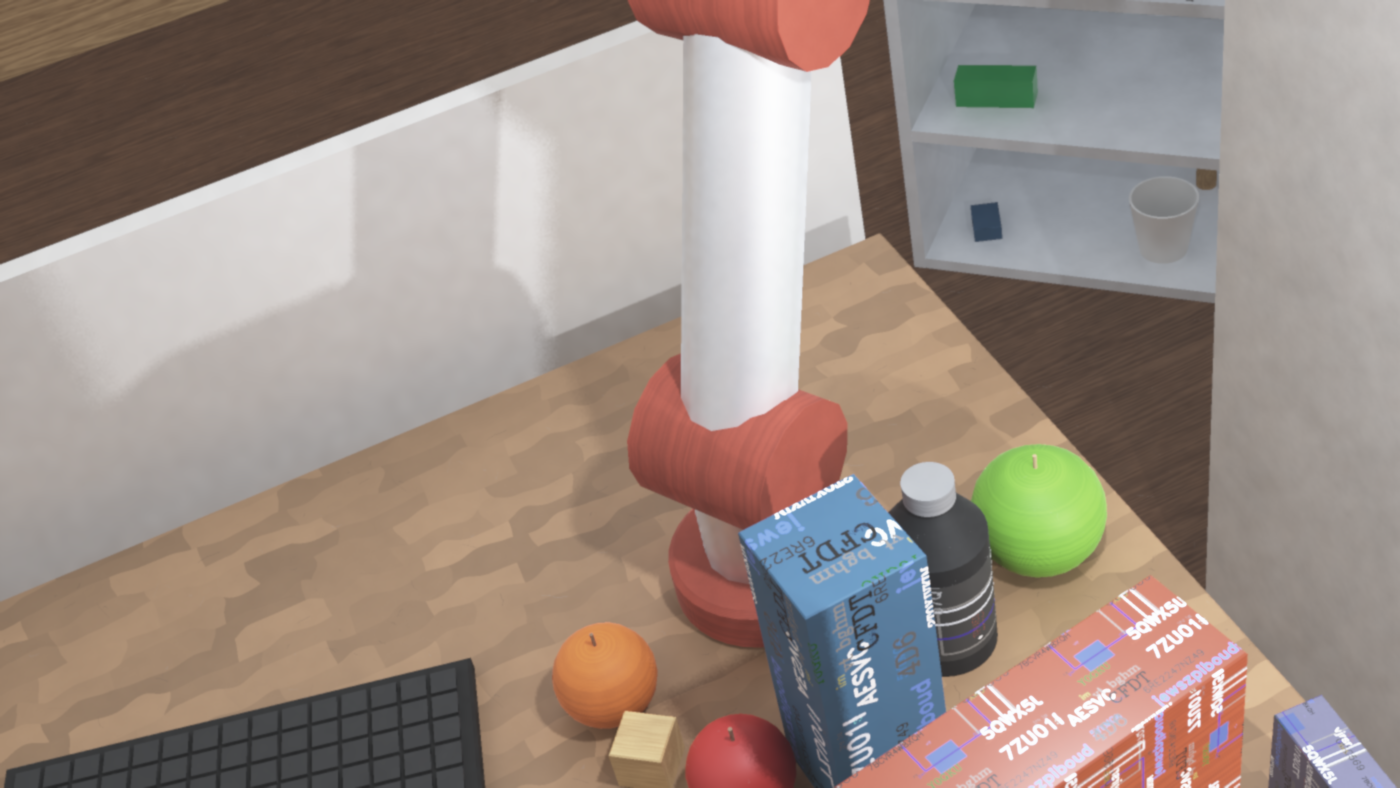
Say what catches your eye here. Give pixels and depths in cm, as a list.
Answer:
- block [647,750]: 103.0 cm
- box [844,629]: 89.0 cm

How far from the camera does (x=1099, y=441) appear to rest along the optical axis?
211.9 centimetres

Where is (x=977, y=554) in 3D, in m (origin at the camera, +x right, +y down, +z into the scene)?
(0.157, 0.091, 1.010)

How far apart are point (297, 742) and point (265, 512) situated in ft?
0.753

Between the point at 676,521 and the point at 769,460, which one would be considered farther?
the point at 676,521

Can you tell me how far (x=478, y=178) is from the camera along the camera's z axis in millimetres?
1279

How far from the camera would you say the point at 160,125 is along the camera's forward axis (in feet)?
9.870

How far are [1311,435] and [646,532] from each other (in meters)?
0.669

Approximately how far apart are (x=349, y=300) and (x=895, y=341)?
397mm

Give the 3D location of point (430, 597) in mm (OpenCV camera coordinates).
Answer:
(-179, 135, 1189)

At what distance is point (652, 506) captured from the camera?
1215 millimetres

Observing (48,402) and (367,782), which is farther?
(48,402)

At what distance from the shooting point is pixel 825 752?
96.1cm

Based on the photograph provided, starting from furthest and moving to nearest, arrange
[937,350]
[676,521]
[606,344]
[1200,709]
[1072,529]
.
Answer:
[606,344]
[937,350]
[676,521]
[1072,529]
[1200,709]

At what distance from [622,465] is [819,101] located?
329 mm

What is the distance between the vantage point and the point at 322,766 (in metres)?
1.081

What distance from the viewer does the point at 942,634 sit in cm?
104.3

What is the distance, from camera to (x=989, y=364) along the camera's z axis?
1.259 metres
